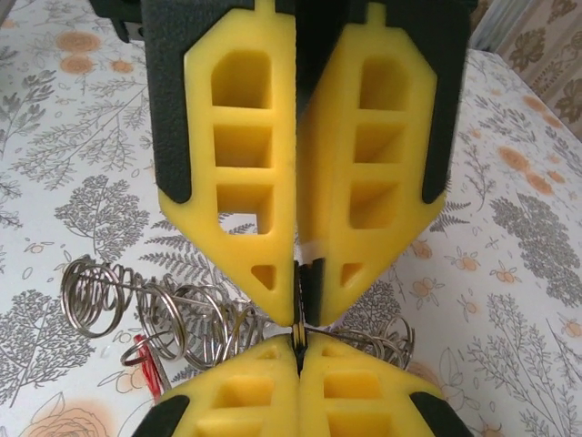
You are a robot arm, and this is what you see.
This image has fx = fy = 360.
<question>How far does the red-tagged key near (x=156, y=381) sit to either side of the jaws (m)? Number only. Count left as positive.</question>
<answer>0.073</answer>
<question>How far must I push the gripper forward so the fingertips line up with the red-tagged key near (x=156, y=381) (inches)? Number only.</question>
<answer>2.5</answer>
